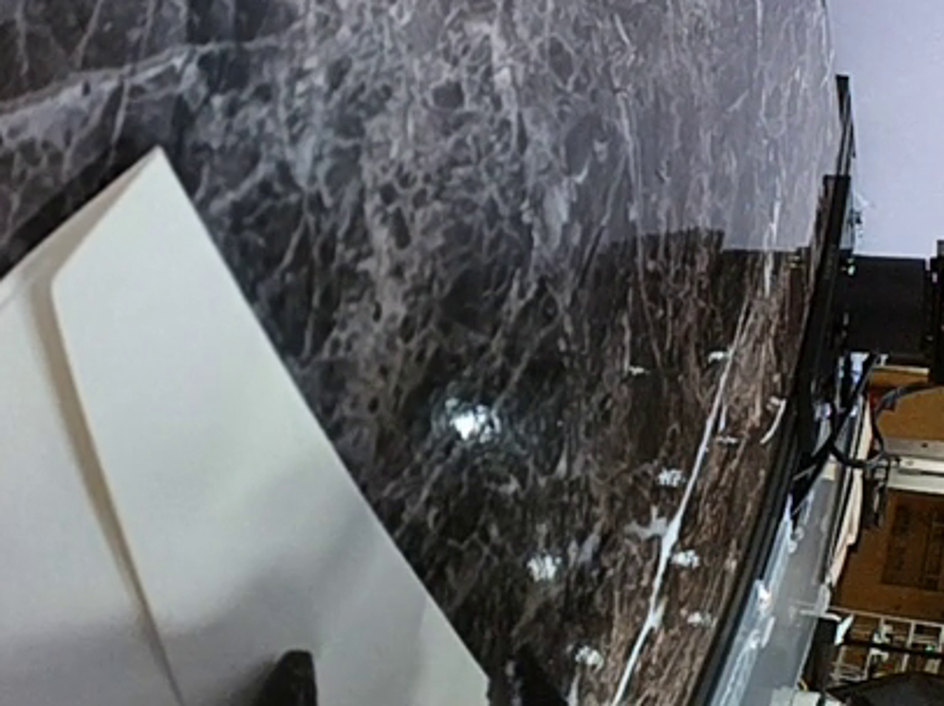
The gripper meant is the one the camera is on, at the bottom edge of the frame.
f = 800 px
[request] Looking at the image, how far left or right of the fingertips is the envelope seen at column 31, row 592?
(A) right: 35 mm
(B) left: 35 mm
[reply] B
